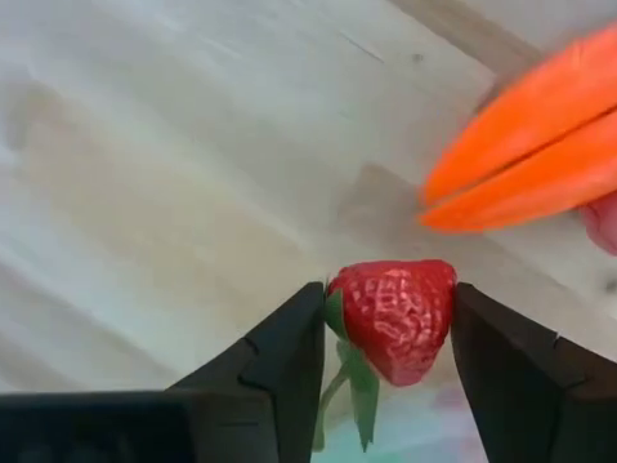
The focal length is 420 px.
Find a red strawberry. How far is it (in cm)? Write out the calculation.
Location: (398, 293)
Edges: (391, 260), (394, 384)
Span in the image = sqrt((394 - 391)^2 + (384 - 260)^2) = 124 px
Physical span ≈ 2.9 cm
Depth = focal length * physical span / span in the image = 420 * 2.9 / 124 = 9.8 cm
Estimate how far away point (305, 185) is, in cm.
14.5
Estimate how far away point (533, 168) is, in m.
0.097
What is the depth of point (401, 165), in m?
0.137
